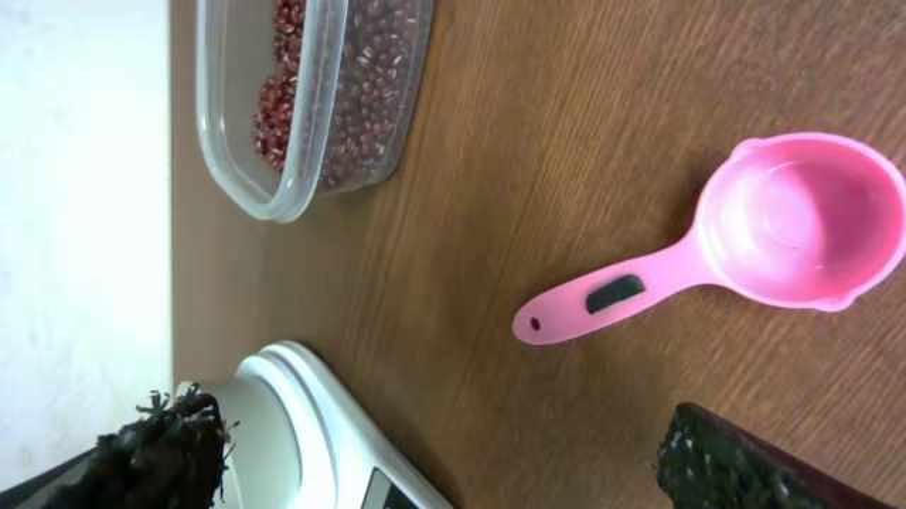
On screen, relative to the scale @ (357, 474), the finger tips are higher.
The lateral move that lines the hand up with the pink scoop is 10 cm to the right.
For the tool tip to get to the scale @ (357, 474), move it 6 cm to the left, 18 cm down and 14 cm forward.
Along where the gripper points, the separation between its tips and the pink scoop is 5 cm.
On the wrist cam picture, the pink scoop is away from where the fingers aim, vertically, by 2 cm up.
